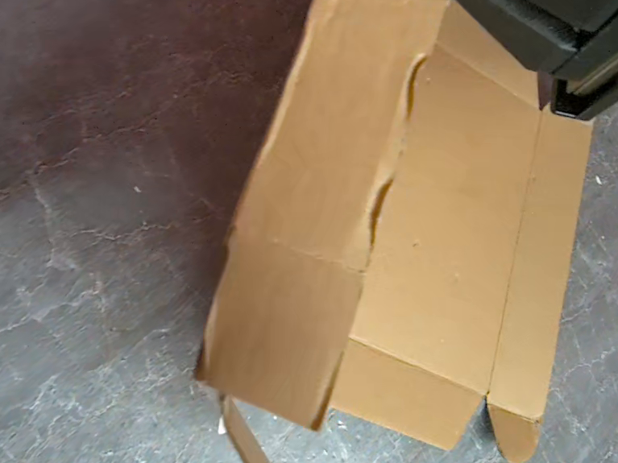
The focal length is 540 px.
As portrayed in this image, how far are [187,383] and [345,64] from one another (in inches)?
7.02

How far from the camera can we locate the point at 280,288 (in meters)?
0.14

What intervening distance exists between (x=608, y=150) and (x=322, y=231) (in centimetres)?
37.9

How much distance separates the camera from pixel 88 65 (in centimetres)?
26.9

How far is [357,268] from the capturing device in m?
0.15

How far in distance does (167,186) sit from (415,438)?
0.644ft

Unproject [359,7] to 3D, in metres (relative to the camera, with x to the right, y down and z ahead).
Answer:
(0.014, -0.062, 0.164)

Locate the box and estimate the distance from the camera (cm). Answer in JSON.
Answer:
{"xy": [445, 232], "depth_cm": 34.2}

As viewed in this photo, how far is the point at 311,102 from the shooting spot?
6.12 inches

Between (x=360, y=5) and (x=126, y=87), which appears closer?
(x=360, y=5)

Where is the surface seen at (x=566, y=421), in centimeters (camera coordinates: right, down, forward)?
(16.4, 11.5, 38.9)

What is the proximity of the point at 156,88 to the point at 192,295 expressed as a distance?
0.350 ft

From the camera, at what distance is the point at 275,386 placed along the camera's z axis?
14.2 centimetres

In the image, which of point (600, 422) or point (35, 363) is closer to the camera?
point (35, 363)

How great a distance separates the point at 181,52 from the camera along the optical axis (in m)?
0.30

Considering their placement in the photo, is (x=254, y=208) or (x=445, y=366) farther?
(x=445, y=366)

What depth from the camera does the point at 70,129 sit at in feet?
0.86

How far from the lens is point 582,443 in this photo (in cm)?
39.2
